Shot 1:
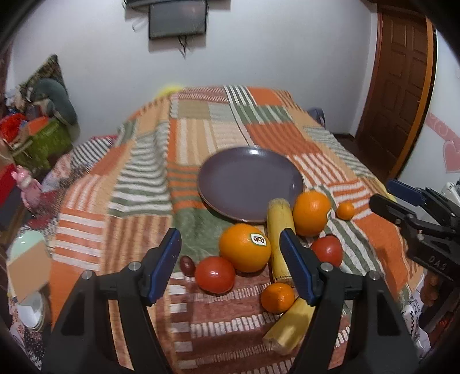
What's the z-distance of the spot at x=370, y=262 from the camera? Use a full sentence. Relative to the camera, the spot at x=370, y=262 sits at a depth of 0.179 m.
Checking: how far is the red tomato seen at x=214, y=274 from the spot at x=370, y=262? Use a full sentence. The real-world distance between the red tomato seen at x=214, y=274 and the spot at x=370, y=262 is approximately 0.221 m.
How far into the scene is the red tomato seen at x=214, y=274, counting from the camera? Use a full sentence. The red tomato seen at x=214, y=274 is at a depth of 0.168 m.
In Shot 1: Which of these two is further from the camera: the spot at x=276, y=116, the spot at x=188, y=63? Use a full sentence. Between the spot at x=276, y=116 and the spot at x=188, y=63, the one lying at greater depth is the spot at x=188, y=63.
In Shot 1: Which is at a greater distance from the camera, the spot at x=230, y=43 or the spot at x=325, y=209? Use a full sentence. Of the spot at x=230, y=43 and the spot at x=325, y=209, the more remote from the camera is the spot at x=230, y=43.
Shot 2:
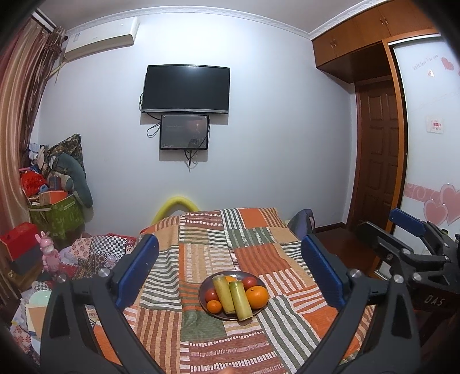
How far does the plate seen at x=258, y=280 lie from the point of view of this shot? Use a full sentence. In camera coordinates, the plate seen at x=258, y=280 has a depth of 0.473 m.
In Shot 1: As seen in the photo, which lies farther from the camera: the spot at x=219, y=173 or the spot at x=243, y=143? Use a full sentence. Of the spot at x=219, y=173 and the spot at x=243, y=143, the one sitting further away is the spot at x=243, y=143.
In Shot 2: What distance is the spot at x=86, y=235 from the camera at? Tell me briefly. The scene depth at the spot at x=86, y=235 is 1.241 m.
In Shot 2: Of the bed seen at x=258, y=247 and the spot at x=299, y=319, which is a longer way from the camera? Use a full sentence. Between the spot at x=299, y=319 and the bed seen at x=258, y=247, the one that lies farther from the camera is the bed seen at x=258, y=247.
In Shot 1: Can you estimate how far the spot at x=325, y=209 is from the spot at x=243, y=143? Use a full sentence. In the real scene, the spot at x=243, y=143 and the spot at x=325, y=209 are separated by 0.277 m, point to point.
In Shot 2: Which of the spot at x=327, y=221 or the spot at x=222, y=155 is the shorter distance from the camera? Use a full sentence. Between the spot at x=327, y=221 and the spot at x=222, y=155, the one more in the foreground is the spot at x=222, y=155.
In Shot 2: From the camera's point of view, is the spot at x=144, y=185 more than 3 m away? no
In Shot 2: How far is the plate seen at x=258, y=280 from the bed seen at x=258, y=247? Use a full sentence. The vector from the plate seen at x=258, y=280 to the bed seen at x=258, y=247 has a length of 0.214 m.
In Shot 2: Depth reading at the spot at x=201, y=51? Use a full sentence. The camera is separated from the spot at x=201, y=51 by 1.252 m.
